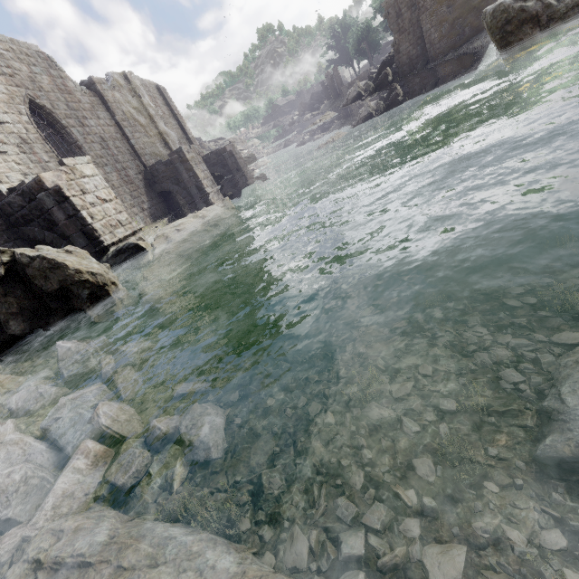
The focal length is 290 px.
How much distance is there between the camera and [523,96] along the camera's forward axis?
1041 centimetres

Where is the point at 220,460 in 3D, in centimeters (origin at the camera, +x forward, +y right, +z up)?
(272, -65, -160)

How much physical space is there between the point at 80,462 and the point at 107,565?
1211 mm

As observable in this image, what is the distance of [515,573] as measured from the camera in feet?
4.97

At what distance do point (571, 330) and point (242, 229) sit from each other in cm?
713

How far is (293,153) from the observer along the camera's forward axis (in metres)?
29.9

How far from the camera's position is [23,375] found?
4.88 metres

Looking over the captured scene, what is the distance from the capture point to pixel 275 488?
2330 mm

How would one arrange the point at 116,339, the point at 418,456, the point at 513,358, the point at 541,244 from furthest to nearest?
the point at 116,339, the point at 541,244, the point at 513,358, the point at 418,456

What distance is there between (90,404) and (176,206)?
19.5m

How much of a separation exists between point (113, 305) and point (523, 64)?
1487 centimetres

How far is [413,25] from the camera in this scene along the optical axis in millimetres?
26625

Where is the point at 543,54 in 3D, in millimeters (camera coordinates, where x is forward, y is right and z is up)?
(9750, 8546, 7907)

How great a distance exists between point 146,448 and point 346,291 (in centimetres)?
329

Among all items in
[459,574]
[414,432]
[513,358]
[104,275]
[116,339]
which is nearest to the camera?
[459,574]

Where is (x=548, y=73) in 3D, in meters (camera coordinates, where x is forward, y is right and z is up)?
(9.60, 8.60, 7.16)

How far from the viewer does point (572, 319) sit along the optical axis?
272 centimetres

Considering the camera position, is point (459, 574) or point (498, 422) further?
point (498, 422)

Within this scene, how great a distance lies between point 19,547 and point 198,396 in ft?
5.83

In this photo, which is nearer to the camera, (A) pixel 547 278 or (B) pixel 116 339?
(A) pixel 547 278

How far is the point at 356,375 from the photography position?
9.83 ft

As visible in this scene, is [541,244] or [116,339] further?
[116,339]

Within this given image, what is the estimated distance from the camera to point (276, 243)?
25.0 ft
